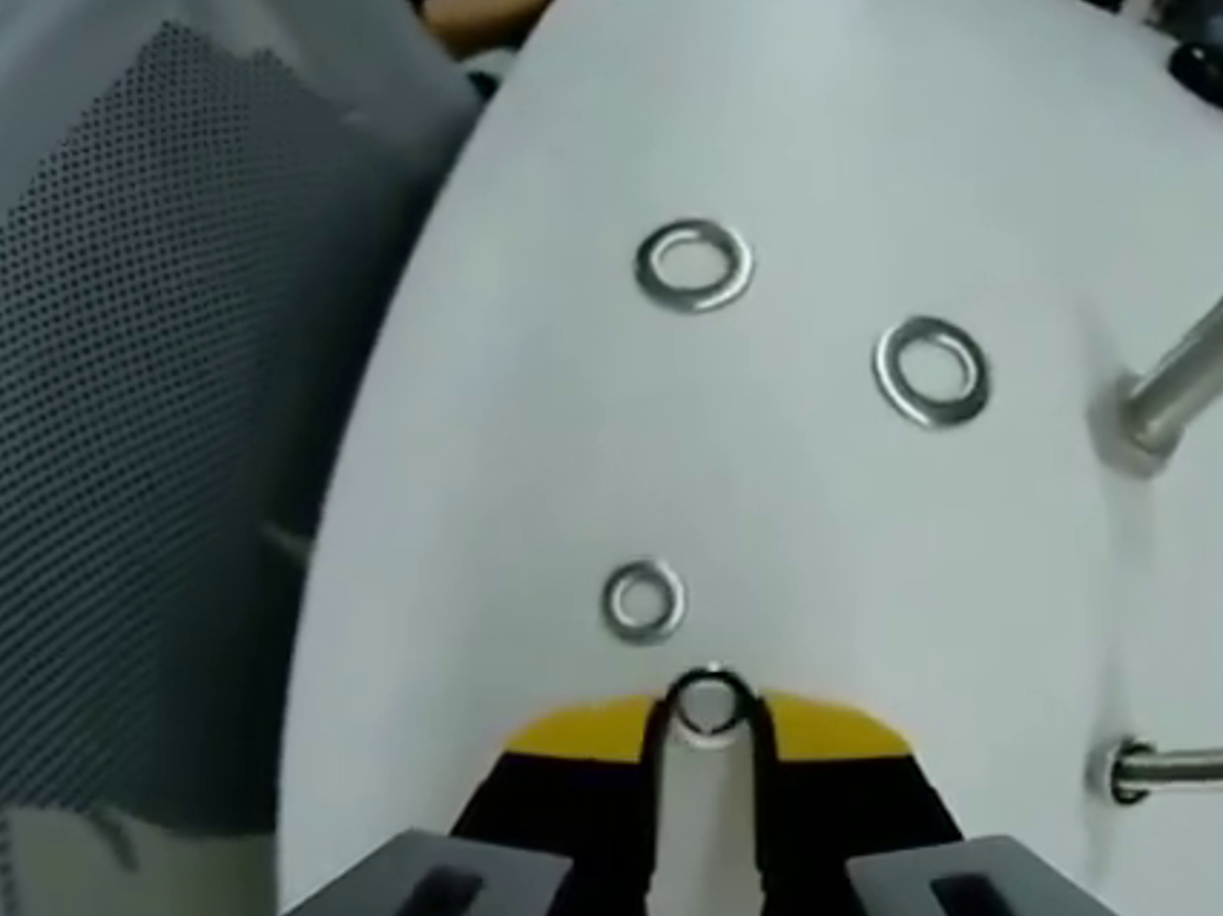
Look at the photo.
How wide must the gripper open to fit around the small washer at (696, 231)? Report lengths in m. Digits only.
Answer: 0.036
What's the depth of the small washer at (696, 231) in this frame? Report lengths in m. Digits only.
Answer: 0.189
